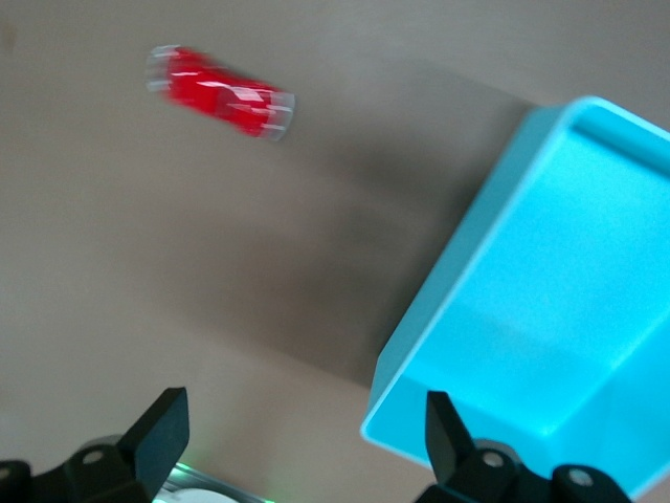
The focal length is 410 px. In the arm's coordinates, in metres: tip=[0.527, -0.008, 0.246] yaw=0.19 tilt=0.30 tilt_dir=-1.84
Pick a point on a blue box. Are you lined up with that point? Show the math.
Blue box: pixel (536, 320)
Going straight down, the gripper lands at: (357, 220)
Offset right in the picture: about 0.182 m
Offset up in the picture: about -0.099 m
Picture right, in the arm's axes = (cos(yaw), sin(yaw)) = (cos(0.19), sin(0.19)) = (0.982, 0.189)
Picture up, in the arm's axes = (-sin(yaw), cos(yaw)) = (-0.189, 0.982)
Move = offset right * picture right + offset up * picture up = 0.182 * (0.982, 0.189) + (-0.099) * (-0.189, 0.982) = (0.197, -0.063) m
New position = tip + move = (0.527, -0.008) + (0.197, -0.063) = (0.724, -0.071) m
Length of the move = sqrt(0.197^2 + (-0.063)^2) = 0.207 m
Lined up (within 0.02 m)? 0.207 >= 0.02, so no
